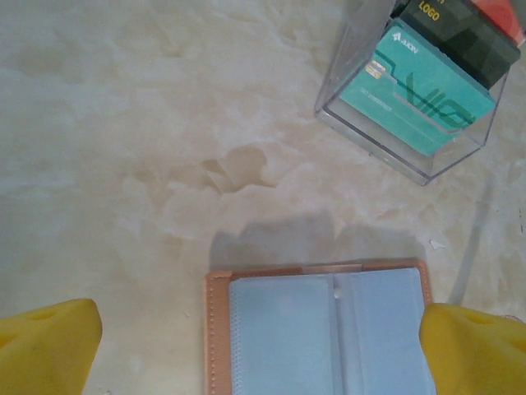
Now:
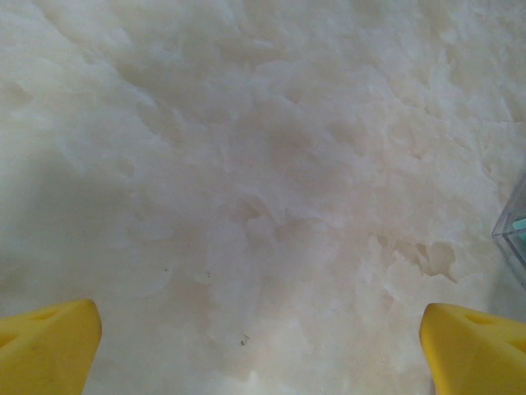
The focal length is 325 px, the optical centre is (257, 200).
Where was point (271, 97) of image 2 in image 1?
out of view
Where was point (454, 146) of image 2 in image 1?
[231, 25]
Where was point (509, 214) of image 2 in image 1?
[329, 81]
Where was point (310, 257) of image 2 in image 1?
[29, 239]
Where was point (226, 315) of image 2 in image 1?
out of view
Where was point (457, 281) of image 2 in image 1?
[276, 184]
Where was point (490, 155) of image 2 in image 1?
[290, 19]
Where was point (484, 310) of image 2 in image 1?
[324, 203]
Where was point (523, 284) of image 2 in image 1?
[370, 154]
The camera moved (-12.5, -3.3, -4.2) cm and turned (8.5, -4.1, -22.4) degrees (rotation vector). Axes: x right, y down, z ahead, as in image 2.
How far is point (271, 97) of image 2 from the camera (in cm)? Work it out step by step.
Same point in image 1: out of view, so can't triangulate
Depth ~ 19.9 cm
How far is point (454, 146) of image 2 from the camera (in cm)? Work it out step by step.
Same point in image 1: (231, 25)
Lens distortion: small
With the camera's turn undone = (231, 25) rotated by (-8.5, 4.1, 22.4) degrees = (310, 89)
Shift in x = 310 - 454 = -144 px
Pixels from centre = 310 - 257 = 53 px
Depth = (focal length * move right - pixels from centre * move ahead) / shift = (325 * (-12.5) - 53 * (-4.2)) / (-144) = (-4062.5 - (-222.6)) / (-144) = -3839.9 / (-144) = 26.7 cm
